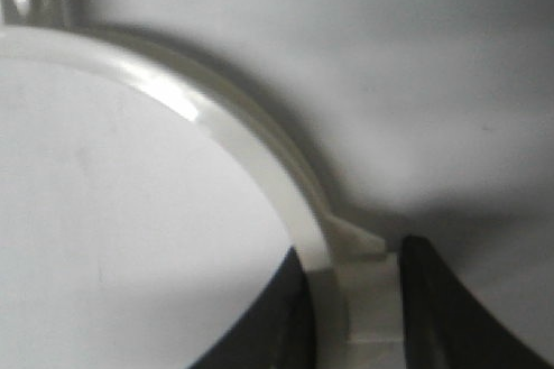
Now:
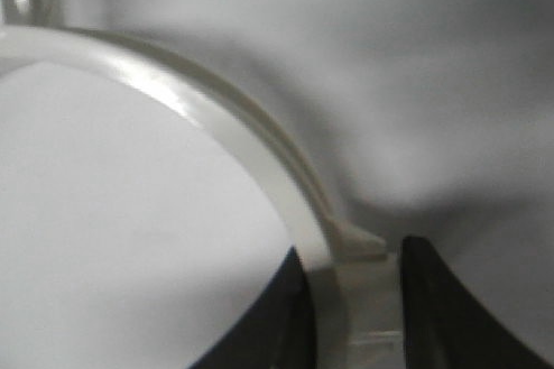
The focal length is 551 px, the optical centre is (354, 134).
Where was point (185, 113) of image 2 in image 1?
moved
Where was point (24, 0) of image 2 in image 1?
moved
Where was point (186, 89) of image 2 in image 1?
moved
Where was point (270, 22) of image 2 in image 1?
out of view
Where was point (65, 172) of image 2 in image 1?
out of view
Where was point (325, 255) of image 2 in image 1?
moved
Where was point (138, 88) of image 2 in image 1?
moved
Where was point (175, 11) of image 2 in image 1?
out of view
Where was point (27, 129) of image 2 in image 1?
out of view
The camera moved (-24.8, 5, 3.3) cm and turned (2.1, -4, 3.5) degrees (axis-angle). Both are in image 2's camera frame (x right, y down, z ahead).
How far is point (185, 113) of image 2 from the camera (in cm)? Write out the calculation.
Same point in image 1: it moved, so can't triangulate
Depth by eye ≈ 10.4 cm
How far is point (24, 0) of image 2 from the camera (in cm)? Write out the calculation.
Same point in image 1: it moved, so can't triangulate
Depth by eye ≈ 11.0 cm
